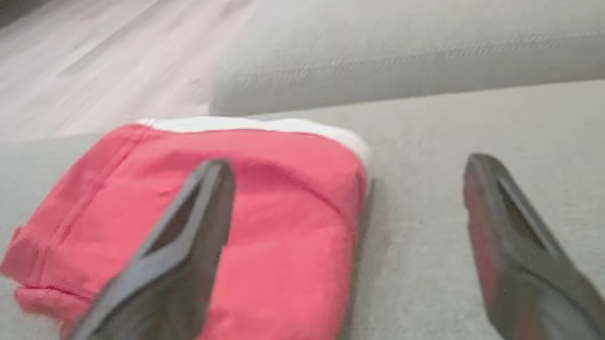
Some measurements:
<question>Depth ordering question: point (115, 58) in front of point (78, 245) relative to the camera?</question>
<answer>No</answer>
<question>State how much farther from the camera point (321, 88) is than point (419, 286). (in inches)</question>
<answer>Point (321, 88) is 15 inches farther back.</answer>
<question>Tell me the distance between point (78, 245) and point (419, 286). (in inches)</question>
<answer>Best guess: 6 inches.</answer>
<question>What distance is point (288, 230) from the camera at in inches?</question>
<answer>Around 10 inches.</answer>
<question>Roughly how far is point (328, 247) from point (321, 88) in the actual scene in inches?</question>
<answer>About 16 inches apart.</answer>
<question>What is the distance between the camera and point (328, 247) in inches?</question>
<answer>10 inches or so.</answer>
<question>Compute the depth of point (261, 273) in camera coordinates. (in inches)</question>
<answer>I'd say 10 inches.</answer>
